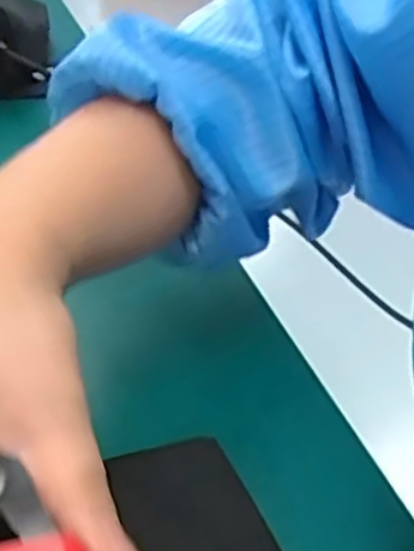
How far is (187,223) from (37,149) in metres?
0.07

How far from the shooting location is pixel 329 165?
362 mm

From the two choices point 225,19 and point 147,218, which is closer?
point 147,218

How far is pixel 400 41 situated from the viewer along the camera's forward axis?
0.964 ft

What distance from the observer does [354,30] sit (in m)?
0.31

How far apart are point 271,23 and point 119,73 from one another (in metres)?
0.08

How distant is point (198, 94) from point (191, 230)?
5.6 cm

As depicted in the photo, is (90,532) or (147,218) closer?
(90,532)

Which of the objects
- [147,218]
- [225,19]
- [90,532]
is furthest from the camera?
[225,19]

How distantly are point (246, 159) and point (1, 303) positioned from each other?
135 mm

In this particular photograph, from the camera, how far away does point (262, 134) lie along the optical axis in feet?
1.10

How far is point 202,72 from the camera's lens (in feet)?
1.07

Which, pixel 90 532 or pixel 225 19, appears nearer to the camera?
pixel 90 532

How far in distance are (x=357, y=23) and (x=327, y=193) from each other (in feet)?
0.29

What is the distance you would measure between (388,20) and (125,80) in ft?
0.32

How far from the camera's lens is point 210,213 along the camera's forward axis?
324mm

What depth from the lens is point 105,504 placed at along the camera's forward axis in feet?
0.71

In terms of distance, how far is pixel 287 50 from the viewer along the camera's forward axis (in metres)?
0.34

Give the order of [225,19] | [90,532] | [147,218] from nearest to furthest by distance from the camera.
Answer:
[90,532] → [147,218] → [225,19]

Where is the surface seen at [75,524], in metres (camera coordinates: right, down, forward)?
(-0.037, 0.069, 0.210)

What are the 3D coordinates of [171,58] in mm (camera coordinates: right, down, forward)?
(-16, -88, 330)

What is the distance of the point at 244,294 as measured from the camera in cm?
40.7

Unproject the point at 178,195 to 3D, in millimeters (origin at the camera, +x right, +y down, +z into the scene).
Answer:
(-12, -31, 319)
